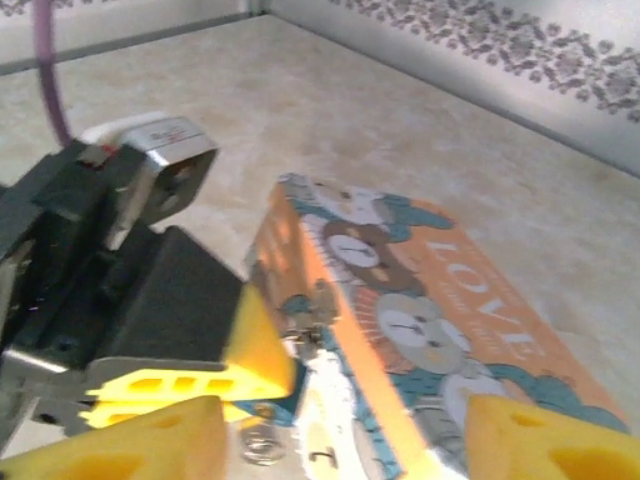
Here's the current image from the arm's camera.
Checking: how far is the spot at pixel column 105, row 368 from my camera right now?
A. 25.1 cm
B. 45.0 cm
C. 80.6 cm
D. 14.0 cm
D
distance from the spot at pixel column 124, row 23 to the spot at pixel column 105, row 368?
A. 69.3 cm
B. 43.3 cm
A
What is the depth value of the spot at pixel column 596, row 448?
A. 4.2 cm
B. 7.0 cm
B
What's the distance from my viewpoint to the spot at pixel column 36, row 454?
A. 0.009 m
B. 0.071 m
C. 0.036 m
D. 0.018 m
B
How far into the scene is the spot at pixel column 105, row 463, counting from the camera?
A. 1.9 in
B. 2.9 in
B
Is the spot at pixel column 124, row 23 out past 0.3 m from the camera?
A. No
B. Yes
B
